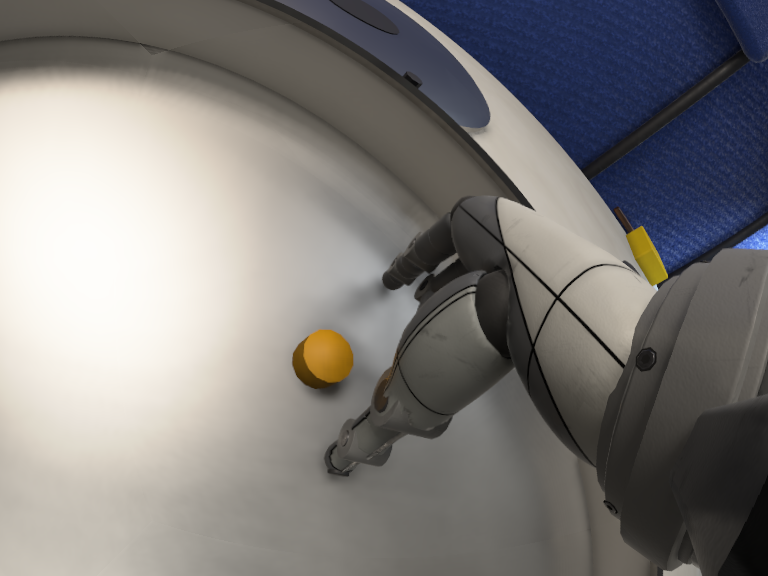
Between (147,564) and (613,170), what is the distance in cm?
202.2

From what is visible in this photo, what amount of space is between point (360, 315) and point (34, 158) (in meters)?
0.230

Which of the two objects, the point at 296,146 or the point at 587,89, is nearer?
the point at 296,146

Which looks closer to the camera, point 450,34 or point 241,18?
point 241,18

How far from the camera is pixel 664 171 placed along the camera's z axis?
1327 millimetres

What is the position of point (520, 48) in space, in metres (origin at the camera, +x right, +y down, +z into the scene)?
(0.616, -1.080, 1.204)

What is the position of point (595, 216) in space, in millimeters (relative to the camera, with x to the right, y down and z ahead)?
(689, -233, 959)

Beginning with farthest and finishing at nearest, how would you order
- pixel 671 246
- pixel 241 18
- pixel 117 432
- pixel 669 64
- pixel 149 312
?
pixel 671 246 > pixel 669 64 > pixel 241 18 > pixel 149 312 > pixel 117 432

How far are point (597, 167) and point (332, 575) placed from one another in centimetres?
184.4

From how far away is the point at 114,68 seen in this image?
6.64 inches

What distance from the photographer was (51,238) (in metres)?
0.113

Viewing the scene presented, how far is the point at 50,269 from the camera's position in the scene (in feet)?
0.357

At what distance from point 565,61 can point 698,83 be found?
0.701 metres

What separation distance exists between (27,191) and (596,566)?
1.725 ft

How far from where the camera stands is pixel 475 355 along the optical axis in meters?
0.085

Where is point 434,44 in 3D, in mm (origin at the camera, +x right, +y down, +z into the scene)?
(129, -623, 721)

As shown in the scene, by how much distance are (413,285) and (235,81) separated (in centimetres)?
22.4

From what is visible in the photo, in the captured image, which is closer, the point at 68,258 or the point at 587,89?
the point at 68,258

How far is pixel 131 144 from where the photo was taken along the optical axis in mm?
161

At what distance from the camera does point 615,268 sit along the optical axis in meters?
0.064

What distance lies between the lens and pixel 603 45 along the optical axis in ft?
3.429

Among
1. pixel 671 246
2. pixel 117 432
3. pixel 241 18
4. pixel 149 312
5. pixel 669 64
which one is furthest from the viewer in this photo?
pixel 671 246

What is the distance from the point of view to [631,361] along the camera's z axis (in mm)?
48
